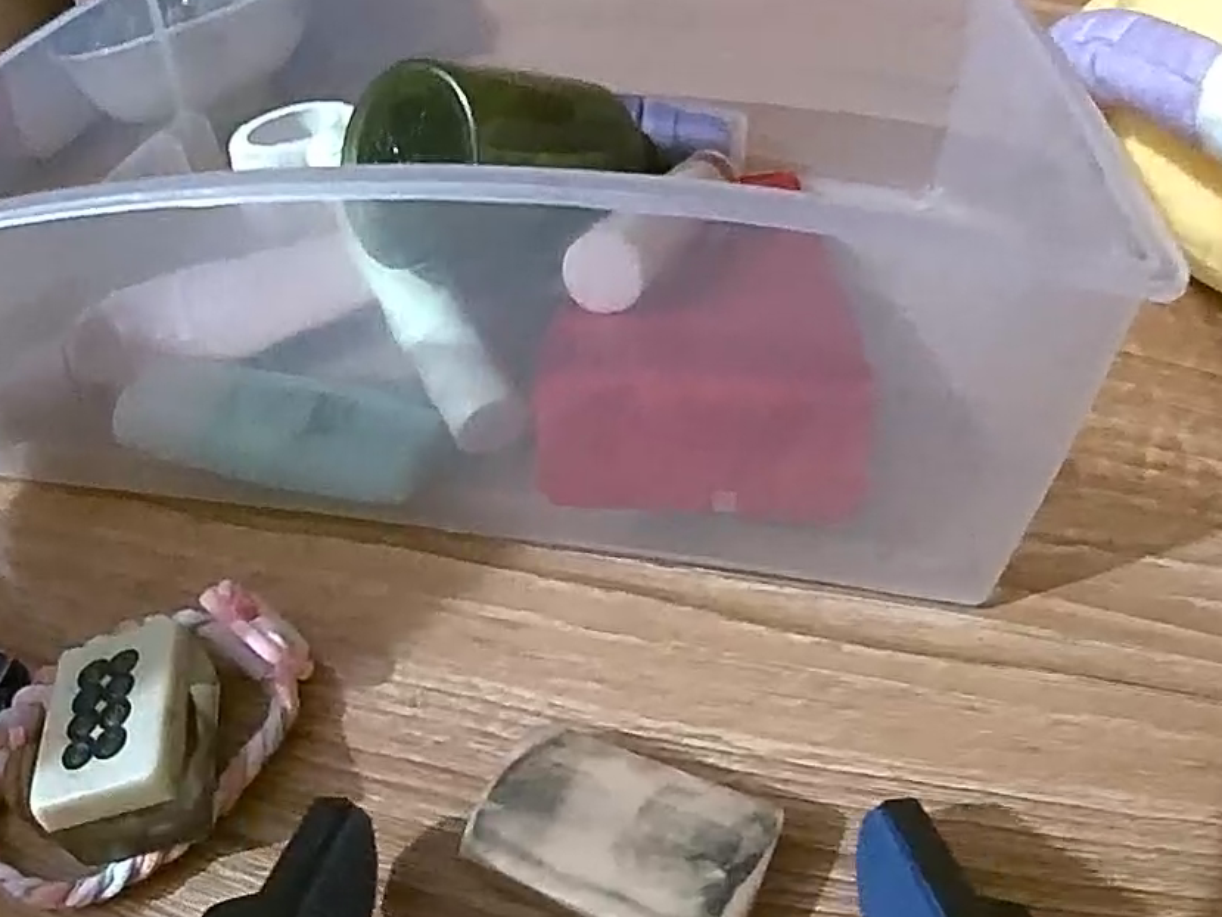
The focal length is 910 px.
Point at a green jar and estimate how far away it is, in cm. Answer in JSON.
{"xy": [481, 123], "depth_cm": 14.6}
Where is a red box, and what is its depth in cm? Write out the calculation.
Pixel: (702, 395)
Endpoints: (538, 359), (875, 385)
Size in the image = √((875 - 538)² + (385 - 359)²) = 338 px
True size ≈ 4.6 cm
Depth = focal length × true size / size in the image = 910 × 4.6 / 338 = 12.4 cm
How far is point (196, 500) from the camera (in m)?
0.17
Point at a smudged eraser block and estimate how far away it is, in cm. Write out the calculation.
Pixel: (628, 845)
Endpoints: (498, 777), (757, 898)
Size in the image = √((757 - 498)² + (898 - 777)²) = 286 px
True size ≈ 3.9 cm
Depth = focal length × true size / size in the image = 910 × 3.9 / 286 = 12.4 cm
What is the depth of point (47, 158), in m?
0.20
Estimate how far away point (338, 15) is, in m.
0.22
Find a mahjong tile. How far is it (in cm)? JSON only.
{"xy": [115, 742], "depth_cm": 11.8}
